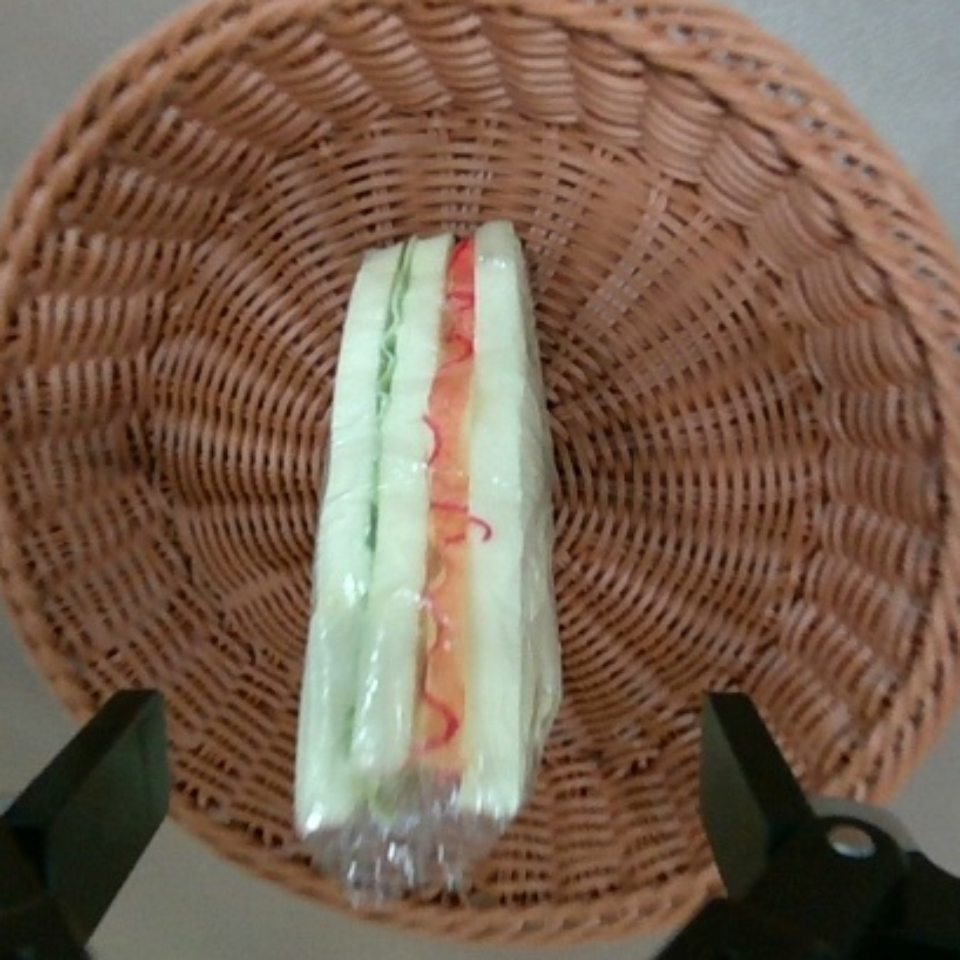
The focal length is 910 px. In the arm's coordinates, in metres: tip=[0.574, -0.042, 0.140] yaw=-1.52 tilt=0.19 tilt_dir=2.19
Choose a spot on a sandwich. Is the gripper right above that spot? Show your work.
Sandwich: at (435, 569)
Where the gripper would land: (478, 610)
Gap right in the picture: about -0.011 m
Gap up in the picture: about 0.008 m
Picture right, in the arm's axes = (cos(yaw), sin(yaw)) = (cos(-1.52), sin(-1.52)) = (0.051, -0.999)
Picture up, in the arm's axes = (-sin(yaw), cos(yaw)) = (0.999, 0.051)
Move = gap right * picture right + gap up * picture up = -0.011 * (0.051, -0.999) + 0.008 * (0.999, 0.051) = (0.007, 0.011) m
New position = tip + move = (0.574, -0.042) + (0.007, 0.011) = (0.581, -0.031) m
Distance to move = sqrt(0.007^2 + 0.011^2) = 0.013 m
Lined up (within 0.02 m)? 0.013 < 0.02, so yes
